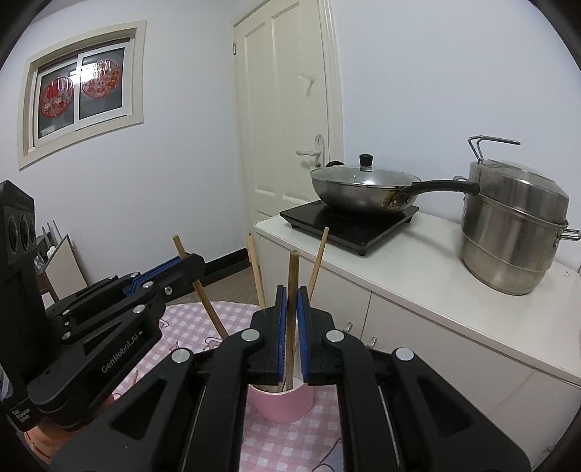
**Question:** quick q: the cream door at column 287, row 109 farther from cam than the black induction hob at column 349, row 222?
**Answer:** yep

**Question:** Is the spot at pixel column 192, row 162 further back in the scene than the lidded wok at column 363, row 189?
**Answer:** yep

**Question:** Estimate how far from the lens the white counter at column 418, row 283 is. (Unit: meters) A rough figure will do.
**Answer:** 0.36m

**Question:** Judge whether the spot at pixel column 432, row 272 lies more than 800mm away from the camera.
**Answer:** nope

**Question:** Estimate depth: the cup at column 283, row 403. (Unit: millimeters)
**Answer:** 183mm

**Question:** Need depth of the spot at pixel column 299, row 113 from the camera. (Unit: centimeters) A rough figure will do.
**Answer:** 100cm

